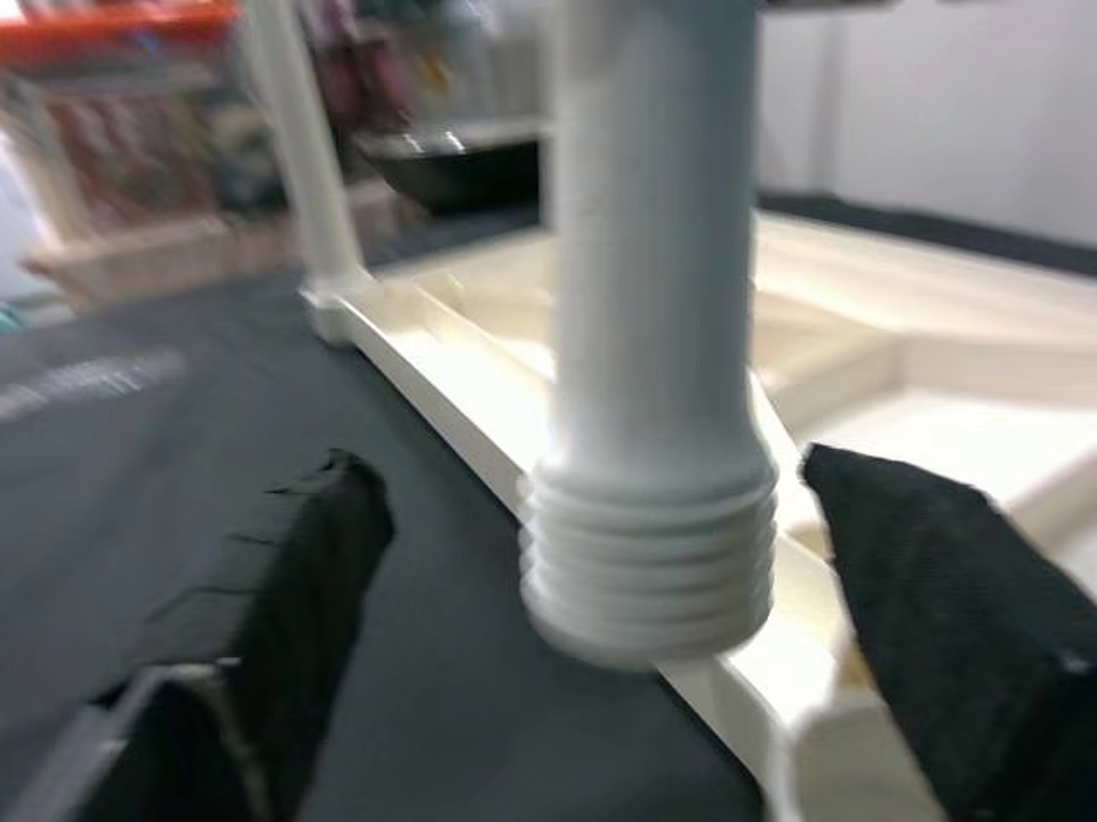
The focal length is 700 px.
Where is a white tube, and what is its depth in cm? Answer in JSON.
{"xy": [280, 59], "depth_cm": 45.3}
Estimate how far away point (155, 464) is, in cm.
40.0
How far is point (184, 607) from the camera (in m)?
0.067
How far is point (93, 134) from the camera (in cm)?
97.2
